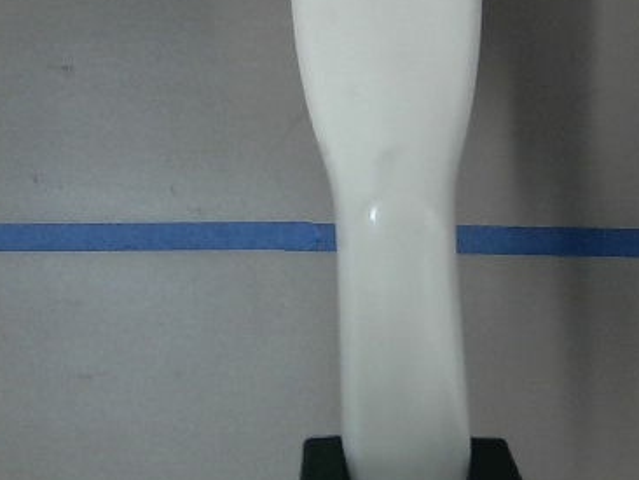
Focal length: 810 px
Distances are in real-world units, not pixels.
how far away is the point at (68,130) from the point at (397,110)
Reply in plain English. -> It comes to 6.5 inches.
How far is the point at (68,130) from me, looking through this camera? Reply in plain English. -> Roughly 11.2 inches.
Which of the point at (397,110) and the point at (28,374) is at the front, depth-wise? Reply in plain English. -> That's the point at (397,110).
The point at (597,377) from the point at (28,374), distance? Reply in plain English. -> That's roughly 8.0 inches.
Now determine: the point at (364,68) or the point at (597,377), which is farther from the camera? Reply in plain English. -> the point at (597,377)
